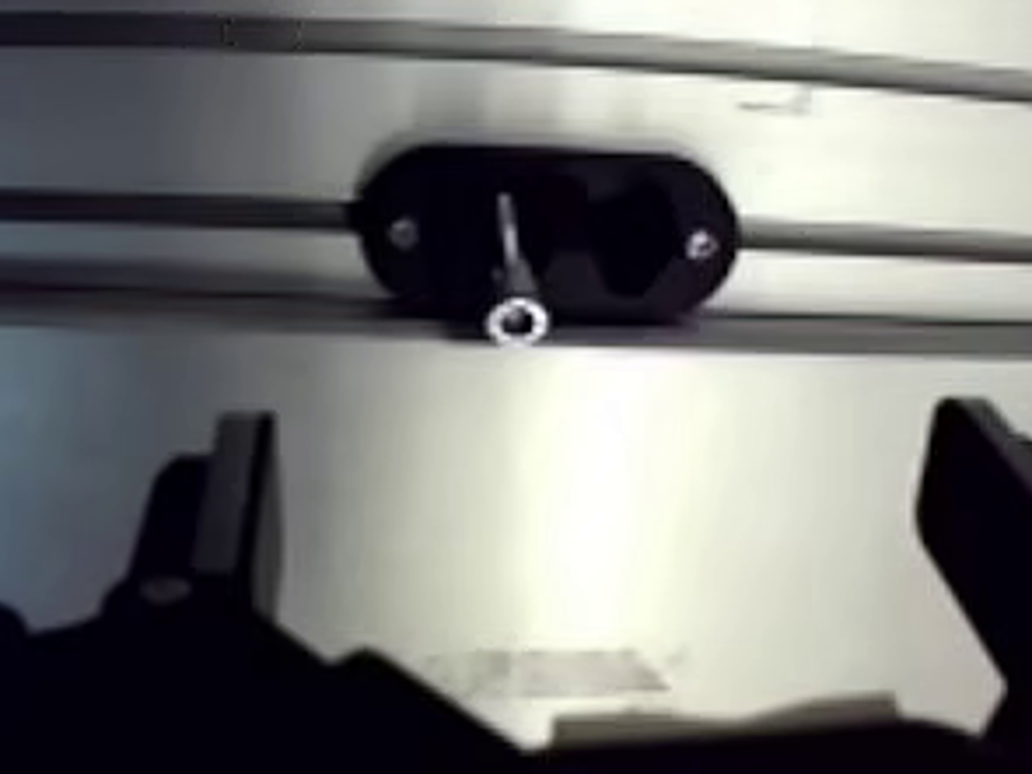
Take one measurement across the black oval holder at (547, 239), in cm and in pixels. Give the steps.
Real size ≈ 10.5 cm
Opposite edges: (358, 238), (739, 238)
Size in the image = 739 − 358 = 381 px
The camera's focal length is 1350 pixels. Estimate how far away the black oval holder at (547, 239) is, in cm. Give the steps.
Distance = focal length × real size ÷ size in the image = 1350 × 10.5 ÷ 381 = 37.2 cm
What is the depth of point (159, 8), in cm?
34.5
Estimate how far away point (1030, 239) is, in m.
0.374
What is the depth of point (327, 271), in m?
0.374
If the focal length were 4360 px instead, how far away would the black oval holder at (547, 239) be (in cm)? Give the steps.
Distance = focal length × real size ÷ size in the image = 4360 × 10.5 ÷ 381 = 120.2 cm
